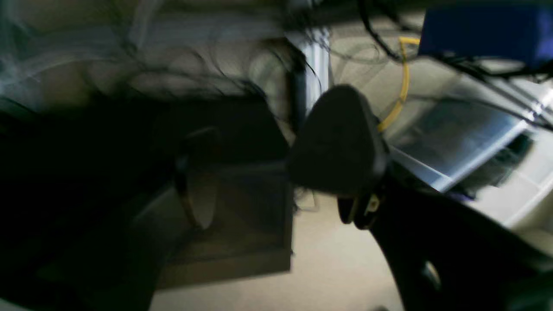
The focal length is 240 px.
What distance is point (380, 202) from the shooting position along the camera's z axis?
3.08 inches
